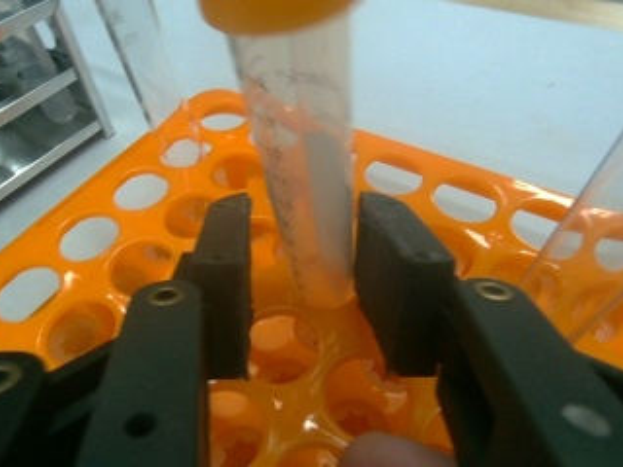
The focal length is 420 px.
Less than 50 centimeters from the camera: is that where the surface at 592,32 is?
Yes
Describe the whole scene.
A dark two-fingered gripper holds a clear, graduated plastic tube with an orange cap over a bright orange rack full of holes. Other clear tubes stand at the left and right, and part of a metal rack shows at the upper left. The surface behind is pale.
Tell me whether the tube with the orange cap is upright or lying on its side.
It is upright, with a slight tilt.
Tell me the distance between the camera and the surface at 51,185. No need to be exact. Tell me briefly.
Roughly 20 centimeters from the viewpoint.
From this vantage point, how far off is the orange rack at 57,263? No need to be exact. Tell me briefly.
Maybe 11 centimeters.
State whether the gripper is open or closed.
The gripper is closed around a tube.
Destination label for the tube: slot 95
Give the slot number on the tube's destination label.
Slot 95
